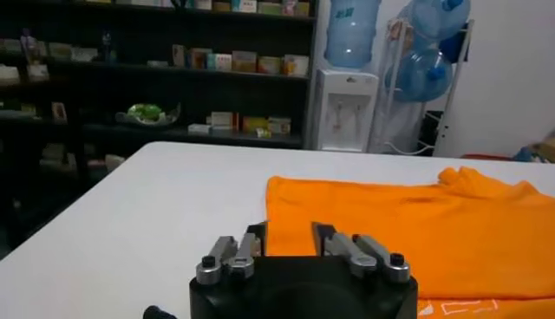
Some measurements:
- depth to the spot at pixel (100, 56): 166.2 cm
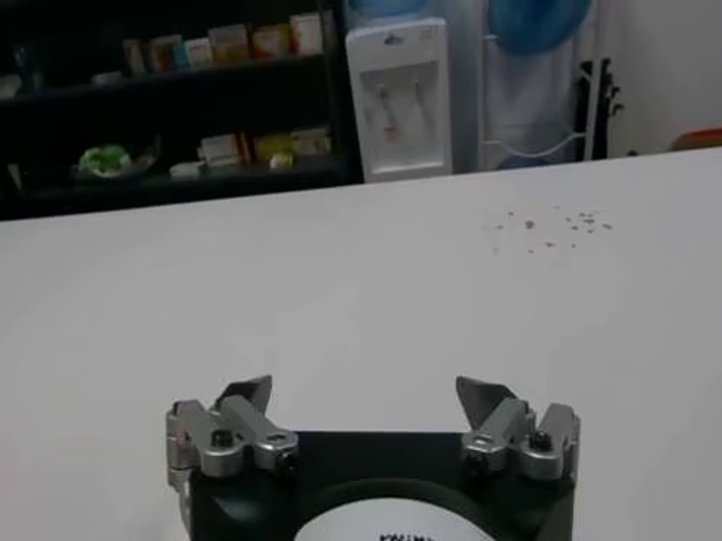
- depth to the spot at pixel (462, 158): 195.0 cm
